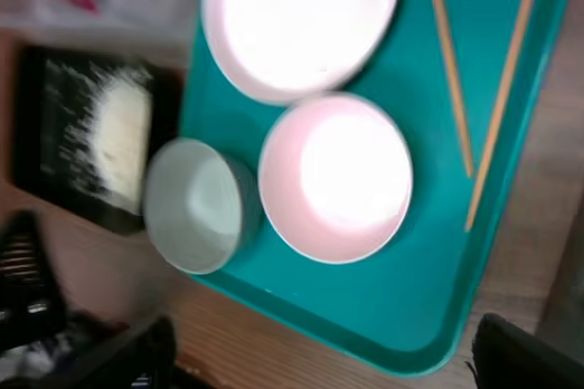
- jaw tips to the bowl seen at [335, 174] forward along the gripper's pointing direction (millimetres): 210
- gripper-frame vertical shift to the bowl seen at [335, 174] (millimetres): 35 down
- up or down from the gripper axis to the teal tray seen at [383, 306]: down
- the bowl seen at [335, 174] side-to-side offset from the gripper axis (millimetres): 8 to the right
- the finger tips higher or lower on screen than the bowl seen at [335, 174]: lower
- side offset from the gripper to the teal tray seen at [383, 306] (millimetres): 48 to the right
